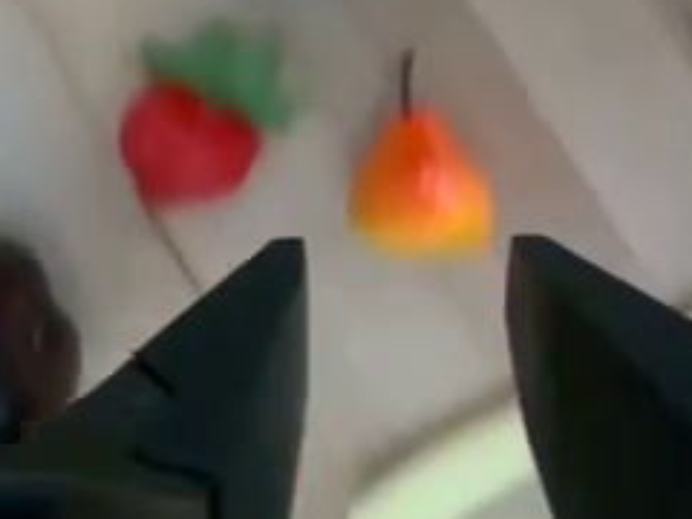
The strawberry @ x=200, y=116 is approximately four centimetres in width.
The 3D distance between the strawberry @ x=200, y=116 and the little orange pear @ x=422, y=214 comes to five centimetres.
